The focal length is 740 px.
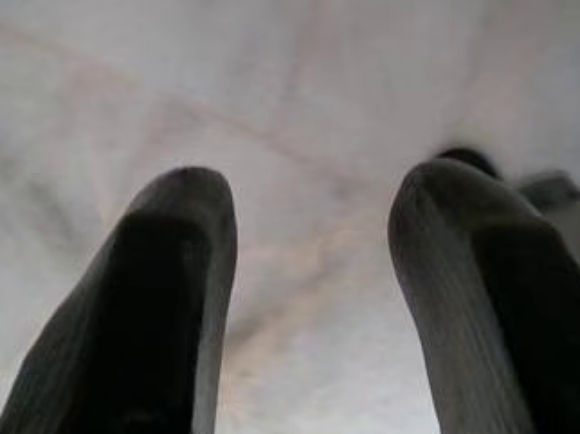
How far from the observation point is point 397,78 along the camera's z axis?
2.066 ft

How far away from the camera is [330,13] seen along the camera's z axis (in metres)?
0.631

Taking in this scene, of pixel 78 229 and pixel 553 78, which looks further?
pixel 78 229

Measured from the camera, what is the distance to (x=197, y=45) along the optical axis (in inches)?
25.79

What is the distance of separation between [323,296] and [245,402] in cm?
12.5

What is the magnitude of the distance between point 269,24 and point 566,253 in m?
0.597

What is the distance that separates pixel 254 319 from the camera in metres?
0.679

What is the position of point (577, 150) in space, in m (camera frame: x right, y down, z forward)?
(0.240, -0.056, 0.615)

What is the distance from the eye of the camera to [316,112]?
645 mm

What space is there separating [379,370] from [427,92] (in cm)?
24.8

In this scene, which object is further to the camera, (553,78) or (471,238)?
(553,78)

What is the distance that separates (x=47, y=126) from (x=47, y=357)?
66.4cm

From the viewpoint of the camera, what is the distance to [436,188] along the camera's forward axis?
93 mm

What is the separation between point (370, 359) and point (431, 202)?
591mm

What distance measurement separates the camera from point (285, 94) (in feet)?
2.124

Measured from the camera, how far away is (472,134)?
0.626m

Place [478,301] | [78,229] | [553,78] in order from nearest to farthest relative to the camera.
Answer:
[478,301]
[553,78]
[78,229]

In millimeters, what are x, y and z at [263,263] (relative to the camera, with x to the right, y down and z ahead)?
(-24, 42, 671)

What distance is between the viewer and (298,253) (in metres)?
0.664

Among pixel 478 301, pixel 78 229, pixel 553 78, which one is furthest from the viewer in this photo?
pixel 78 229

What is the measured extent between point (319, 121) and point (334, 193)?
65mm

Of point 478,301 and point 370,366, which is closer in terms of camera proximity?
point 478,301

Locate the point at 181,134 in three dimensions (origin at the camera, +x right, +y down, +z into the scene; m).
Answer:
(-0.101, -0.077, 0.668)
